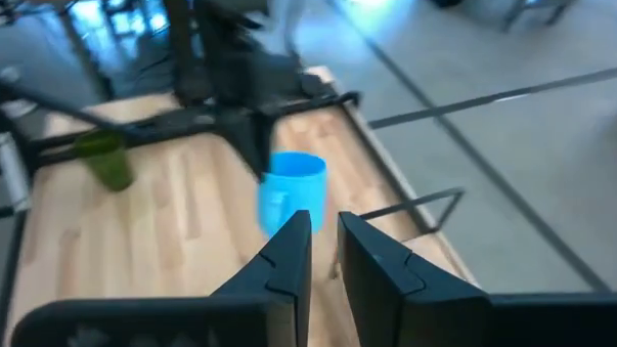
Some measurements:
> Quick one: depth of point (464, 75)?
About 2.64 meters.
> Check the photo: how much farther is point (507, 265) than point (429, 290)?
About 1.50 meters.
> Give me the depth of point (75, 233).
About 0.63 meters.
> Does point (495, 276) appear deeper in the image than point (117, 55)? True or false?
False.
